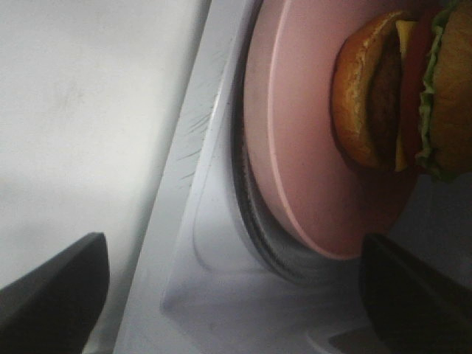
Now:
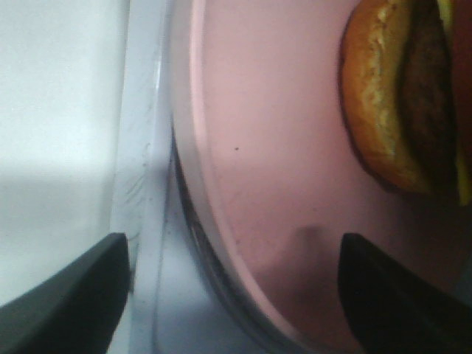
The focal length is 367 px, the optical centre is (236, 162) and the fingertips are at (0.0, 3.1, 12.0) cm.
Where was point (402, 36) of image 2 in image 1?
[375, 59]
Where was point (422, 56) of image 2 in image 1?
[386, 72]
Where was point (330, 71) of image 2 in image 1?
[327, 75]
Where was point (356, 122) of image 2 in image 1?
[339, 109]
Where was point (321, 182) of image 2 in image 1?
[309, 146]
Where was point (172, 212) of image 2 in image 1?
[219, 144]
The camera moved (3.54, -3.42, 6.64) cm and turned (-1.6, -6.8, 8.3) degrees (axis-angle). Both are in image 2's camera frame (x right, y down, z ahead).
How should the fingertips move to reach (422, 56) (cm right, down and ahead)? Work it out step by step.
Match in image 1: (386, 72)
Lens distortion: small
Corrected for the turn = (386, 72) rotated by (1.6, 6.8, -8.3) degrees = (424, 30)
Disparity in y = 30 - 56 = -26 px
Pixels from centre = 30 - 162 = -132 px
Depth = (focal length · move down - pixels from centre · move ahead) / disparity = (367 · (-3.42) - (-132) · 6.64) / (-26) = (-1255.14 - (-876.48)) / (-26) = -378.66 / (-26) = 14.6 cm
Right of the camera = (x - centre x) · depth / focal length = (422 - 236) · 14.6 / 367 = 7.4 cm
Down from the camera = (y - centre y) · depth / focal length = (56 - 162) · 14.6 / 367 = -4.2 cm
From the fingertips = (right, down, depth) - fingertips = (7.4, -4.2, 14.6) - (0.0, 3.1, 12.0) = (7.4, -7.3, 2.6) cm
If I closed now, would that point be between the fingertips? no
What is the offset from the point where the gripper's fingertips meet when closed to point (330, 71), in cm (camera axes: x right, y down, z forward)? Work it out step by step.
Match in image 1: (327, 75)
Lens distortion: small
Corrected for the turn = (327, 75) rotated by (1.6, 6.8, -8.3) degrees = (360, 45)
Disparity in x = 360 - 330 = 30 px
Pixels from centre = 360 - 236 = 124 px
Depth = (focal length · move right - pixels from centre · move ahead) / disparity = (367 · 3.54 - 124 · 6.64) / 30 = (1299.18 - 823.36) / 30 = 475.82 / 30 = 15.9 cm
Right of the camera = (x - centre x) · depth / focal length = (330 - 236) · 15.9 / 367 = 4.1 cm
Down from the camera = (y - centre y) · depth / focal length = (71 - 162) · 15.9 / 367 = -3.9 cm
From the fingertips = (right, down, depth) - fingertips = (4.1, -3.9, 15.9) - (0.0, 3.1, 12.0) = (4.1, -7.0, 3.9) cm
If I closed now, would that point be between the fingertips? no
